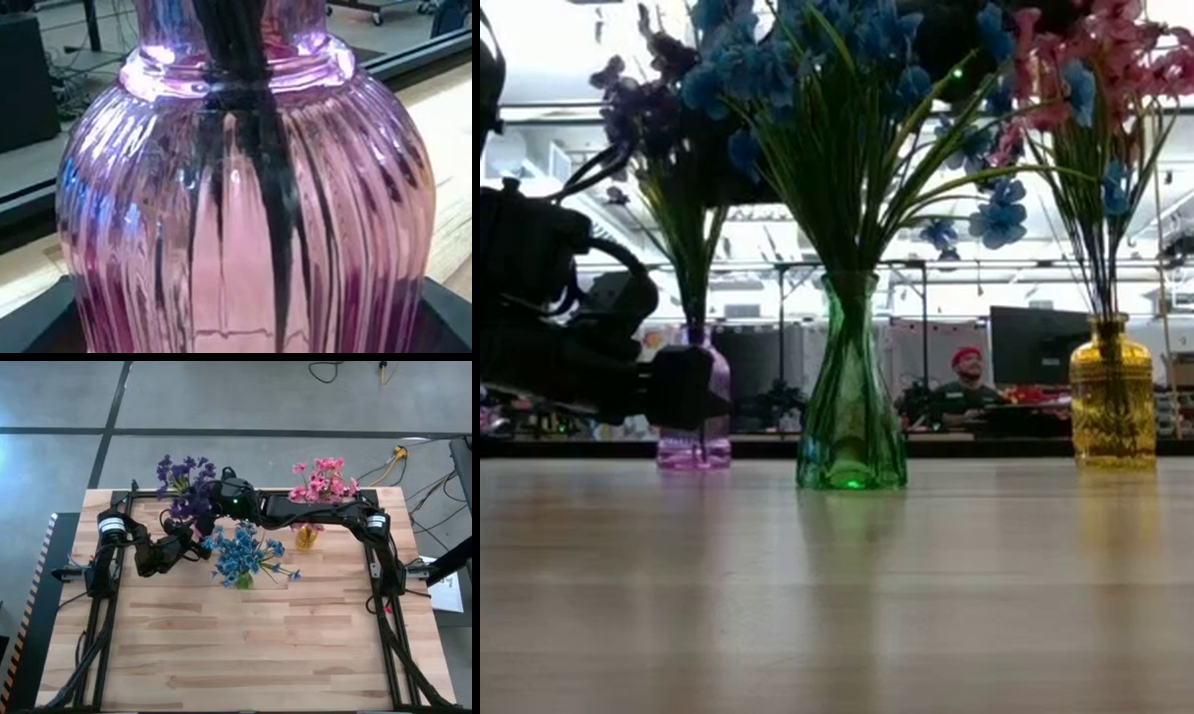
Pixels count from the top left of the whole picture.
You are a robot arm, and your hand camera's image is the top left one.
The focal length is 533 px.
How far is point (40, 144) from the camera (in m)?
2.509
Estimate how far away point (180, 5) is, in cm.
7.4
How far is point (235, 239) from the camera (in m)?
0.074
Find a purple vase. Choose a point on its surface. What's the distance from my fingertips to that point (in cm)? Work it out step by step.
Where the fingertips would meet: at (231, 300), depth: about 11.0 cm
Purple vase: at (244, 269), depth: about 7.5 cm
Ahead = object depth - fingertip depth = 7.5 - 11.0 = -3.5 cm
Right of the fingertips: about -0.1 cm
Down from the fingertips: about -1.0 cm
Straight-line distance = sqrt(ahead^2 + right^2 + down^2) = sqrt((-3.5)^2 + (-0.1)^2 + (-1.0)^2) = 3.6 cm
